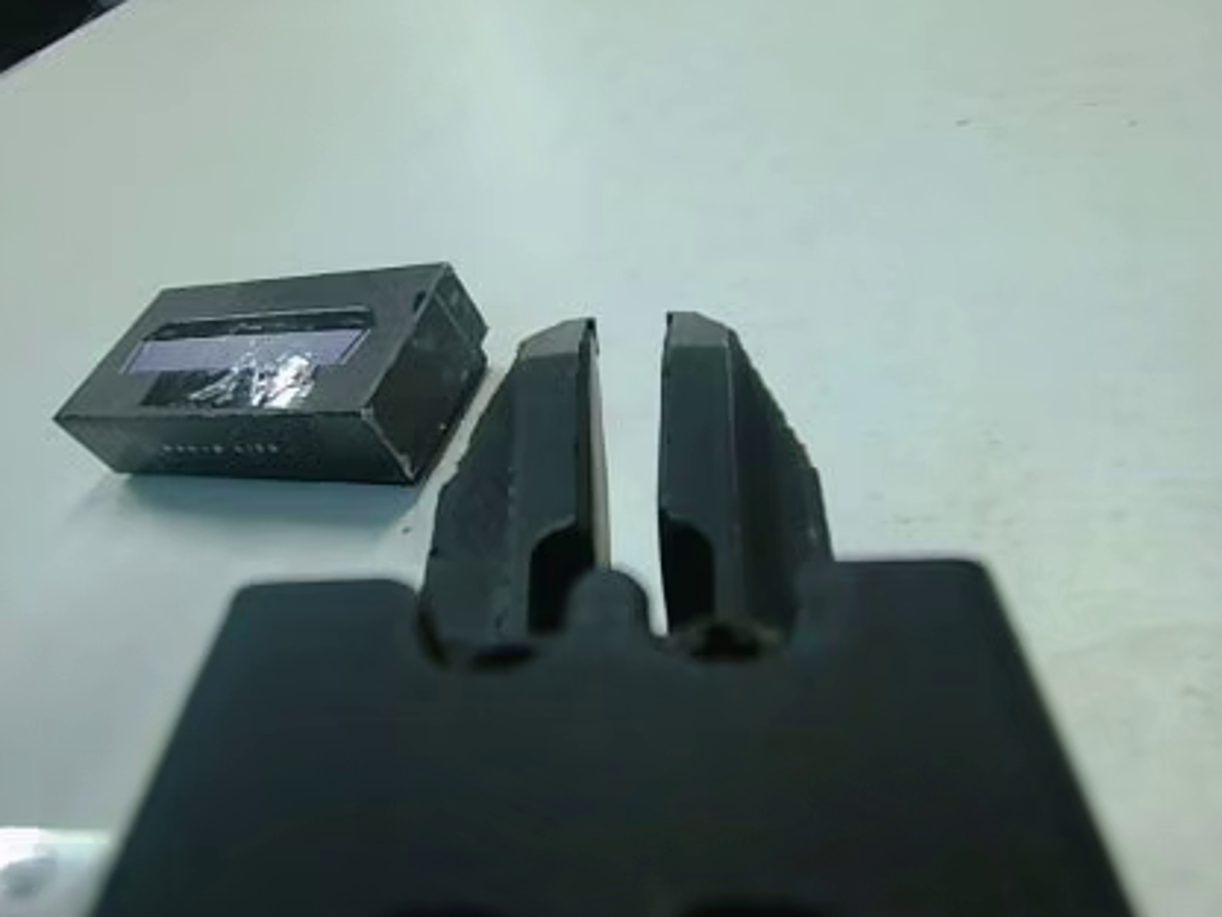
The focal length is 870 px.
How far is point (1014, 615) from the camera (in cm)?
15.5
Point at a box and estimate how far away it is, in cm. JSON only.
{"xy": [339, 377], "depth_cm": 22.1}
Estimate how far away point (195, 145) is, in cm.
48.5
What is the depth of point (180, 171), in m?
0.461
